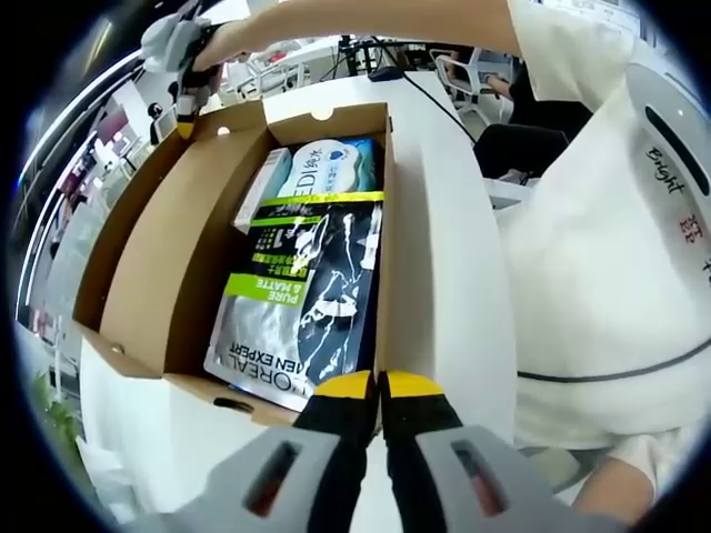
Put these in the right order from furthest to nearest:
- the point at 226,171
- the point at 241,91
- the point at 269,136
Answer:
the point at 241,91
the point at 269,136
the point at 226,171

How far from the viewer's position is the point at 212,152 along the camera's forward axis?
0.21 metres

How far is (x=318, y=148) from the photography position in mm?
225

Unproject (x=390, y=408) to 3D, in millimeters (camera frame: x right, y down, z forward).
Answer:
(7, 54, 80)

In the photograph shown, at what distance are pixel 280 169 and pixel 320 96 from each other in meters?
0.43

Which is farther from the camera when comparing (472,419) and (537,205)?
(537,205)

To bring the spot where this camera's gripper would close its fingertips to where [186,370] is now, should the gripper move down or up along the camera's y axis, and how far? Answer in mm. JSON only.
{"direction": "down", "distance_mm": 28}

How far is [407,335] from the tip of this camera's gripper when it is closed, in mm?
74

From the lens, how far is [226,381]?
0.13 metres

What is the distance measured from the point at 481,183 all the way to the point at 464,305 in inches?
6.36

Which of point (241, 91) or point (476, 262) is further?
point (241, 91)

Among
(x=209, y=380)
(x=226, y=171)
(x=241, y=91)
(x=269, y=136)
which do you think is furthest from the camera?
(x=241, y=91)

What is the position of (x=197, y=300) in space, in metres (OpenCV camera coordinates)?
(-0.144, 0.025, 0.151)

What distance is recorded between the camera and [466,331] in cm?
18.4

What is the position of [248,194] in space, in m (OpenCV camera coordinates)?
(-0.126, -0.075, 0.204)

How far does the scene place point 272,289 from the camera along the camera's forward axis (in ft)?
0.50

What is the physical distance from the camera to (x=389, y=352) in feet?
0.61

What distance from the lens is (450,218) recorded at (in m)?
0.24

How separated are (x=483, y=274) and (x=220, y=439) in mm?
322

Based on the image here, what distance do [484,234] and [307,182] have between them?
0.18 m

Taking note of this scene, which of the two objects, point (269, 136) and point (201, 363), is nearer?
point (201, 363)

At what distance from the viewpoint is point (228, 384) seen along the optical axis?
5.19 inches

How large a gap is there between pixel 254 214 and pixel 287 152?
0.315ft

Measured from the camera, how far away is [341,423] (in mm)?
70

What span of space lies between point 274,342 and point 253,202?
136mm

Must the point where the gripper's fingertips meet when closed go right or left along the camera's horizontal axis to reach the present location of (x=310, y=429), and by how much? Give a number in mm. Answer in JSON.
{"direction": "left", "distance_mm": 19}

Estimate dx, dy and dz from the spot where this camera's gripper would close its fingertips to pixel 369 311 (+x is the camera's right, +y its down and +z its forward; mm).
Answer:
(0, -25, 15)
